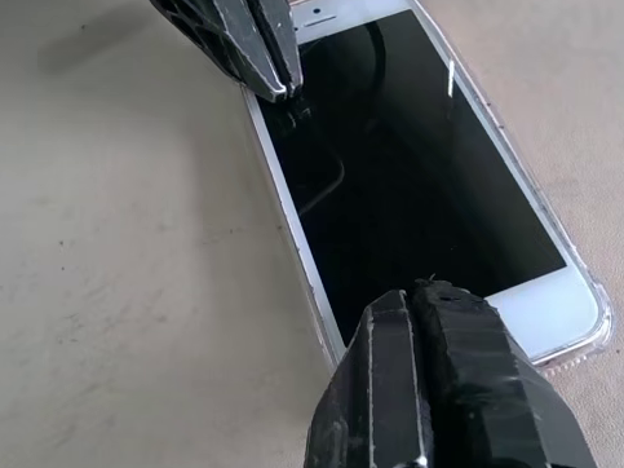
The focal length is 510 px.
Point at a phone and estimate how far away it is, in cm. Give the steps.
Pixel: (403, 186)
Opposite edges: (301, 265), (506, 137)
Apparent span = √((506 - 301)² + (265 - 137)²) = 242 px
Physical span ≈ 5.8 cm
Depth = focal length × physical span / apparent span = 510 × 5.8 / 242 = 12.2 cm
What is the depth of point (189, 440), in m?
0.105
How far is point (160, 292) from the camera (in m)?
0.118
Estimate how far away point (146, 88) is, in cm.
14.2
